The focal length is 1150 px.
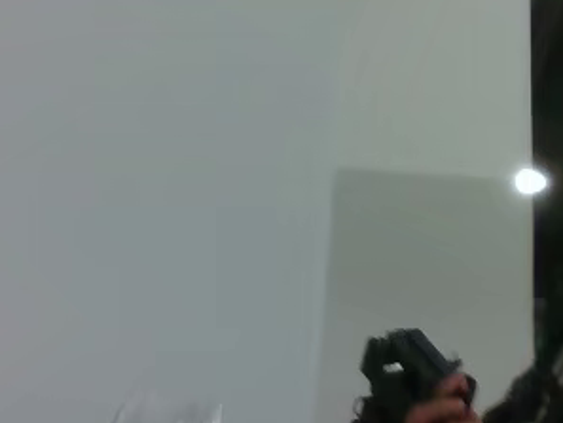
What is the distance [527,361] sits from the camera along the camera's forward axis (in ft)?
6.171

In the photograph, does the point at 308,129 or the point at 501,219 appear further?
the point at 501,219

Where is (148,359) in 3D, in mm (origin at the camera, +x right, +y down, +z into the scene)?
(-99, 111, 876)

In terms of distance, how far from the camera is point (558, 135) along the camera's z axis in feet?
17.110

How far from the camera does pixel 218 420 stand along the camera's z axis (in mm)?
864

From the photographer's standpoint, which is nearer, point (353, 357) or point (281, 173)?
point (281, 173)

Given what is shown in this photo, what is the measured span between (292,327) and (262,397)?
61mm

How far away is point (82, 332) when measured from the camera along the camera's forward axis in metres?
0.878

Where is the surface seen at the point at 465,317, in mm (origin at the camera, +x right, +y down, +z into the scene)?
(306, 177, 1915)

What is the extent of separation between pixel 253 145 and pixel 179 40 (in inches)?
4.64

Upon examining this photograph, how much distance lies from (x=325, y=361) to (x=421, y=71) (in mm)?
590

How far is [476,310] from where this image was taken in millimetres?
1920

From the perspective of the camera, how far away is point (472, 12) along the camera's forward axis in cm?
218.2

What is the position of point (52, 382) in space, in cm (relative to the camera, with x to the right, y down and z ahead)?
(-16.8, 12.5, 86.0)

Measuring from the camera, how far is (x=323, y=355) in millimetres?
1892

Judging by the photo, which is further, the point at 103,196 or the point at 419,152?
the point at 419,152

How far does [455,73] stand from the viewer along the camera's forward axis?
2122 millimetres

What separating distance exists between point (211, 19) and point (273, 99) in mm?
94

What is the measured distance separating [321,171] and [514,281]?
1053 mm

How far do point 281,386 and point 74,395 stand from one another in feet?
0.501

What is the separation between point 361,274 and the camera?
195.4cm
